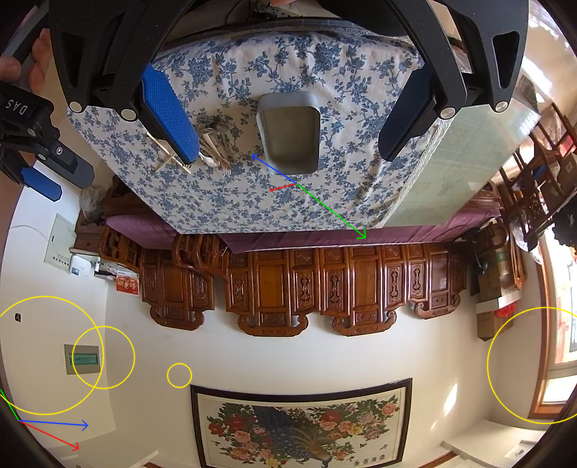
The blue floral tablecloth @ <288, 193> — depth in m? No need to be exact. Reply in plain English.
The blue floral tablecloth @ <288, 193> has a depth from the camera of 0.7 m.
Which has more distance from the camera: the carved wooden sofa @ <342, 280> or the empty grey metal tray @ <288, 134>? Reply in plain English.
Given the empty grey metal tray @ <288, 134> and the carved wooden sofa @ <342, 280>, the farther one from the lens is the carved wooden sofa.
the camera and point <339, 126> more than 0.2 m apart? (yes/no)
yes
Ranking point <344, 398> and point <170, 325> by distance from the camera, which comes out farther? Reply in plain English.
Between point <344, 398> and point <170, 325>, the more distant from the lens is point <170, 325>.
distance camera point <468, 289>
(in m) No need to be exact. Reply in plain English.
From where the picture was taken, point <468, 289> is about 1.5 m away.
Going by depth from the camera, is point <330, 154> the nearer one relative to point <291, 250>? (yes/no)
yes
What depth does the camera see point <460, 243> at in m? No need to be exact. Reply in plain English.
Point <460, 243> has a depth from the camera of 1.6 m.
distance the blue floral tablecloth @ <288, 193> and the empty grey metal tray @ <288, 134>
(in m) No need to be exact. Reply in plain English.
Straight-line distance, the blue floral tablecloth @ <288, 193> to the empty grey metal tray @ <288, 134>: 0.3 m.
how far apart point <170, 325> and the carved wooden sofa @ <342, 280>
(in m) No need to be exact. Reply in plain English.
Straight-line distance, point <170, 325> to the carved wooden sofa @ <342, 280>: 1.4 m.
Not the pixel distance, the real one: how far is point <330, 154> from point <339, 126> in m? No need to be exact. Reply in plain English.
Measured point to point, point <330, 154> and point <339, 126> are 0.1 m apart.
